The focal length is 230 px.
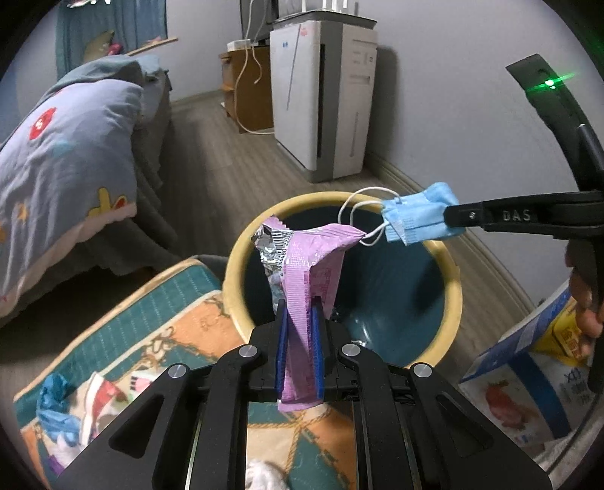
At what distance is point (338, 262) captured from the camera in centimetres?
12.3

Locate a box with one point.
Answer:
[529,385]

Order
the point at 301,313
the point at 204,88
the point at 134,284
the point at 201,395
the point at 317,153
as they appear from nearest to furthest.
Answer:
the point at 201,395 < the point at 301,313 < the point at 134,284 < the point at 317,153 < the point at 204,88

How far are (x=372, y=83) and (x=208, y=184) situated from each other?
0.70 m

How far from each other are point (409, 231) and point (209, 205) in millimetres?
694

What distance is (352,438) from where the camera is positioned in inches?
5.83

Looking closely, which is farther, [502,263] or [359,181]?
[359,181]

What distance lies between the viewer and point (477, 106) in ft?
1.23

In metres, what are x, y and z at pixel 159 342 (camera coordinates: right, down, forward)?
(-0.156, 0.102, 0.204)

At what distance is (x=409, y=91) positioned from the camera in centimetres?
55.1

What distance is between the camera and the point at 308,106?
24.31 inches

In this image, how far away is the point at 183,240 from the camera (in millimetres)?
627

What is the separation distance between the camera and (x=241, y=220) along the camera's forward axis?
68.2 centimetres

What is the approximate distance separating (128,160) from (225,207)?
46.7cm

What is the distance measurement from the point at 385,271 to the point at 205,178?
0.79 m

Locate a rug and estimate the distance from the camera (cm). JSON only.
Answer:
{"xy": [159, 324], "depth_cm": 21.7}

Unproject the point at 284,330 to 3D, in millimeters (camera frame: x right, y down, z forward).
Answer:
(-8, 35, 94)

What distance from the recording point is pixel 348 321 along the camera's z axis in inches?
18.01

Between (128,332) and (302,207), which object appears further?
(302,207)
